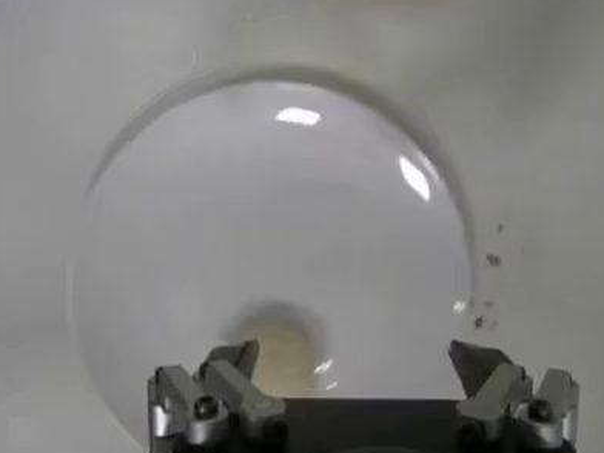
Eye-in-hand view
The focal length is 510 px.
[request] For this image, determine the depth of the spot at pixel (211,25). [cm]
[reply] 42.0 centimeters
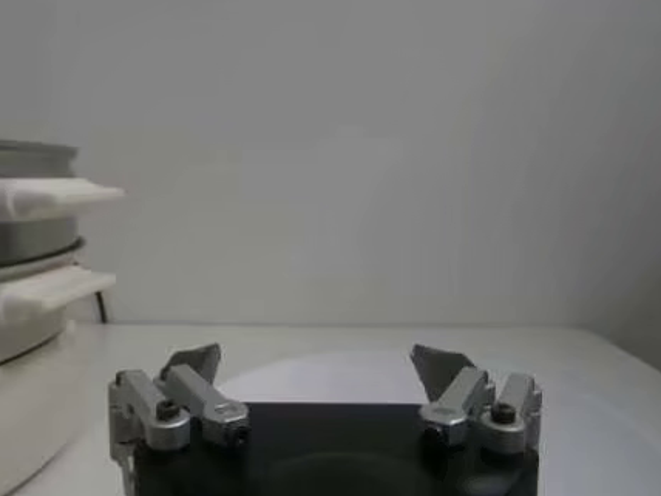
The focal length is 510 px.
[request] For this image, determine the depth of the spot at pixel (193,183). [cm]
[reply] 65.4 centimeters
